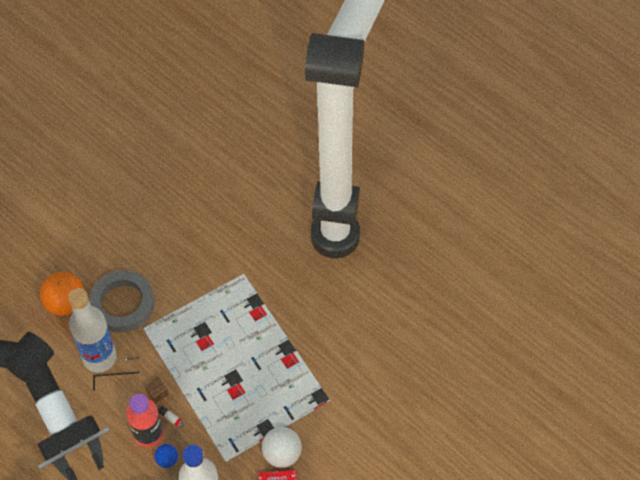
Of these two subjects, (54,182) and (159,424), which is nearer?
(159,424)

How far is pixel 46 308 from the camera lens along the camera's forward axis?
85.90 inches

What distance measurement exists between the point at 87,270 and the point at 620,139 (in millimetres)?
1064

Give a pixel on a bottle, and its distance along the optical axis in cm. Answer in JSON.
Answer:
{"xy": [144, 421], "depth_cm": 200.3}

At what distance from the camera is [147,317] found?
2203 mm

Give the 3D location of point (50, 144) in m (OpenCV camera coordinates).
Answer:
(-0.529, -0.188, 2.405)

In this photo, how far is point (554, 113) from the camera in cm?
244.6

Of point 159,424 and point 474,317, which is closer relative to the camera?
point 159,424

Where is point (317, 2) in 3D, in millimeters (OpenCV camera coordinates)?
(-5, -502, 2591)

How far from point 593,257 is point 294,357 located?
0.591 meters

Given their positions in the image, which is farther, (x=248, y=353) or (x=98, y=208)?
(x=98, y=208)

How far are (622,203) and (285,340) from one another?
70.2 cm

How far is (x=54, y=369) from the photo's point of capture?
2161mm

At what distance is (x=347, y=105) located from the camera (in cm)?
184.2

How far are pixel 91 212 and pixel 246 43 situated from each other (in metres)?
0.498

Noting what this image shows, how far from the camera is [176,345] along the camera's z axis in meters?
2.185

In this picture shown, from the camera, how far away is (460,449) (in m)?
2.088

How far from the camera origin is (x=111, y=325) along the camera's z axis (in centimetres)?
217.9
